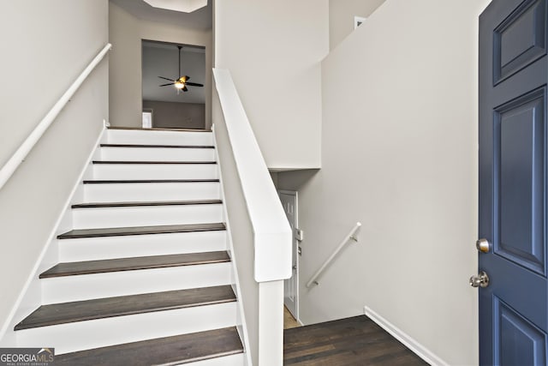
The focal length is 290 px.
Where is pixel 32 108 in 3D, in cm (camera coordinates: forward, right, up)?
(154, -126, 39)

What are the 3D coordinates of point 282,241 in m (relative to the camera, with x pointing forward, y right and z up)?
(1.20, 0.03, -0.24)

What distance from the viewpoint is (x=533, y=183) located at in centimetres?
93

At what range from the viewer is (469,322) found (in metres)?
1.51

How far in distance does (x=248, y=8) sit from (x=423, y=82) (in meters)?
2.17

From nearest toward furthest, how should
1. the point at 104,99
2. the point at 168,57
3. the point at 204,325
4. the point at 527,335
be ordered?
the point at 527,335
the point at 204,325
the point at 104,99
the point at 168,57

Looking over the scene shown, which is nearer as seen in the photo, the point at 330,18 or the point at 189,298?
the point at 189,298

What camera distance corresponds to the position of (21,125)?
56.2 inches

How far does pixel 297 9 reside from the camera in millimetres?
3295

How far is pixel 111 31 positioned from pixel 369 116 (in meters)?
3.98

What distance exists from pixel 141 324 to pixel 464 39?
2231mm

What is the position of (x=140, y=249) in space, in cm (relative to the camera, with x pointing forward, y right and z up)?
(191, -86, -43)

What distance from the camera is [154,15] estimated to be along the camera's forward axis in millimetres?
4449

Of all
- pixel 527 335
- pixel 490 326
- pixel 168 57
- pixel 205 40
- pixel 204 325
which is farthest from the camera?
pixel 168 57

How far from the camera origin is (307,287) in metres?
3.75

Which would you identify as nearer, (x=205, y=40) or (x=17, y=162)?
(x=17, y=162)

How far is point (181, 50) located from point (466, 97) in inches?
210

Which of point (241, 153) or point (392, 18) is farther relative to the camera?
point (392, 18)

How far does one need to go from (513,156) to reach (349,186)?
1.67 meters

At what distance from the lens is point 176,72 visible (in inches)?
262

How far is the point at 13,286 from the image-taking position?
1370 millimetres

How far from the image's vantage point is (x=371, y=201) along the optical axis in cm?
234

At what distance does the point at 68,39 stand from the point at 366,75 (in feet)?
7.22
